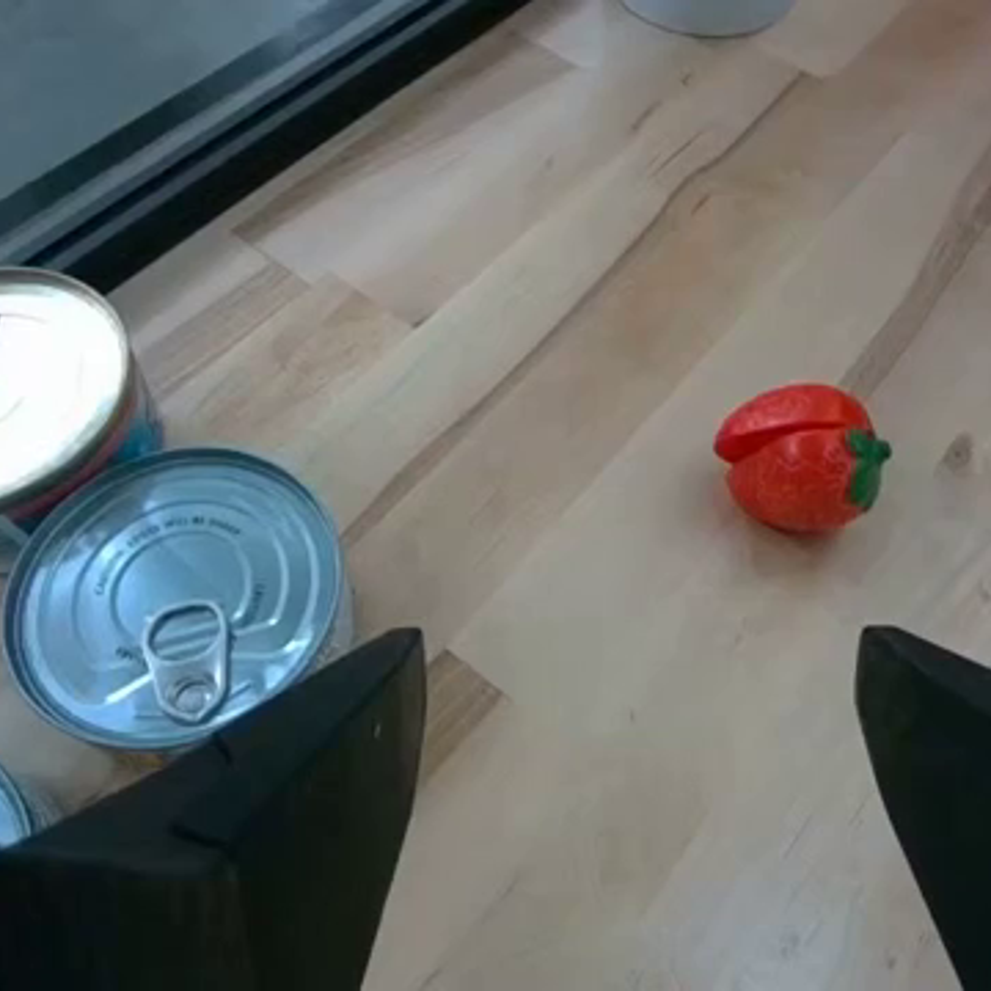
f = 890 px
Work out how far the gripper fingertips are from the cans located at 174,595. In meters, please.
Close to 0.166 meters.

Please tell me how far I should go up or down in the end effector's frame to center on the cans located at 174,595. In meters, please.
Go 0.046 meters down.

